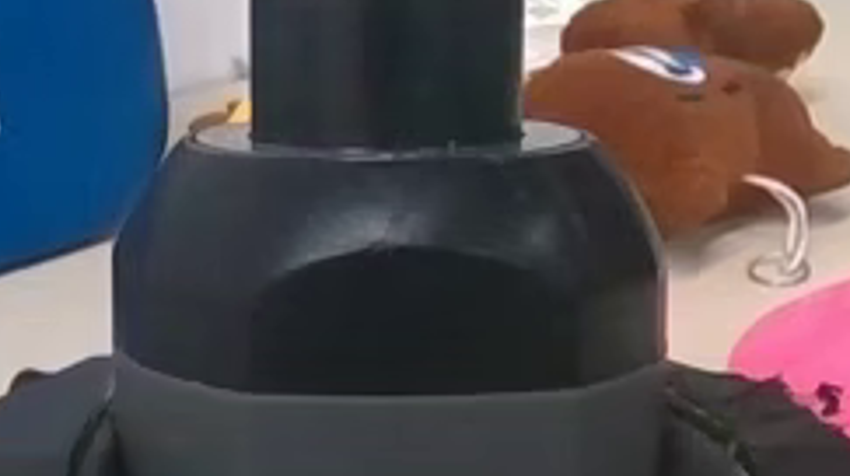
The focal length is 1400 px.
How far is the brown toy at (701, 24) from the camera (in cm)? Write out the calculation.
Physical span ≈ 8.9 cm
Opposite edges: (582, 11), (818, 38)
Span in the image = √((818 − 582)² + (38 − 11)²) = 238 px
Distance = focal length × physical span ÷ span in the image = 1400 × 8.9 ÷ 238 = 52.4 cm
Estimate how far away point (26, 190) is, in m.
0.471
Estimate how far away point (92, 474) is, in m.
0.082
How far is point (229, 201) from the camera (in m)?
0.080
